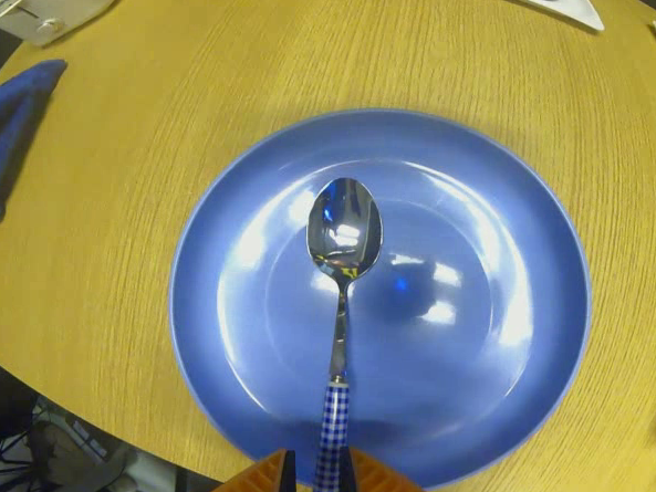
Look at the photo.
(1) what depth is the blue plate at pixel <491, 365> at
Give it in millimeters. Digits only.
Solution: 161
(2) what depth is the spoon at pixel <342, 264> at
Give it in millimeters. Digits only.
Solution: 170
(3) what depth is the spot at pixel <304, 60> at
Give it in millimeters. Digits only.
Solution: 210
